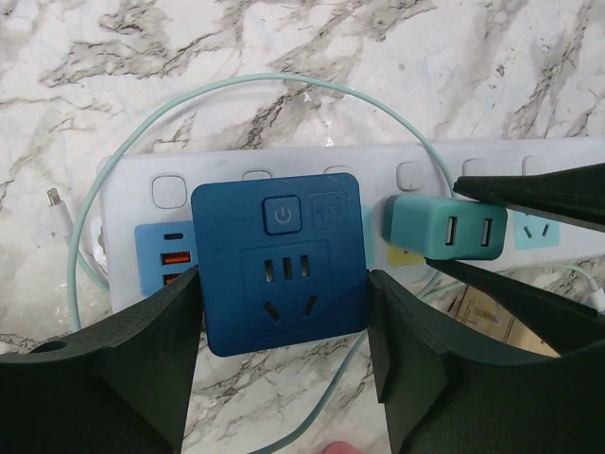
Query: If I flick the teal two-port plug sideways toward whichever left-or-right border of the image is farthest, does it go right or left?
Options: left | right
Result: left
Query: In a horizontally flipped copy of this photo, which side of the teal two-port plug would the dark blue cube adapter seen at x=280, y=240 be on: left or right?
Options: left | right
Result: right
